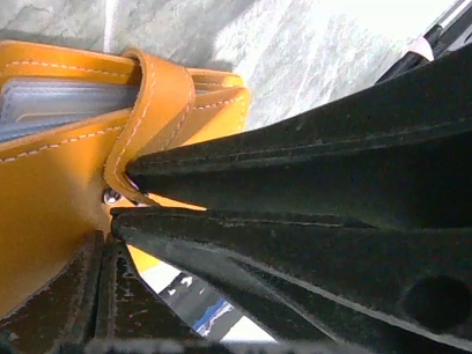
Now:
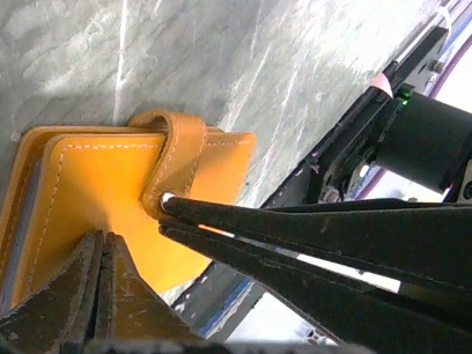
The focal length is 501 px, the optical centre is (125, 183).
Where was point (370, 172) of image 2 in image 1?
hidden
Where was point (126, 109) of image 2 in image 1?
[120, 34]
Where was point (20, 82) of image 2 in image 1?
out of view
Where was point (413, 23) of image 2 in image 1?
out of view
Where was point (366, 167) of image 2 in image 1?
hidden
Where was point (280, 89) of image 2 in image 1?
[307, 38]
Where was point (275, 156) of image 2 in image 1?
hidden
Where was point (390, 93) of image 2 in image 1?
[431, 60]
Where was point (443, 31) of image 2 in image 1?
out of view
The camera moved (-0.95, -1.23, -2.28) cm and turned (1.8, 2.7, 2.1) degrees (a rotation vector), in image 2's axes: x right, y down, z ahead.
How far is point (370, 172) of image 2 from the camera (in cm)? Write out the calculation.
Same point in image 1: hidden, so can't triangulate
Estimated depth ≈ 41.3 cm
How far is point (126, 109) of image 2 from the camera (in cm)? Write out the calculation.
Same point in image 1: (120, 34)
Lens distortion: small
Without the rotation = (120, 34) rotated by (-1.8, -2.7, -2.1) degrees = (91, 51)
Parallax in y = 51 − 109 = -58 px
Pixels from centre = 51 − 183 = -132 px
Depth = (focal length × move down − pixels from centre × move ahead) ÷ parallax = (501 × (-1.23) − (-132) × (-2.28)) ÷ (-58) = (-616.23 − 300.96) ÷ (-58) = -917.19 ÷ (-58) = 15.8 cm
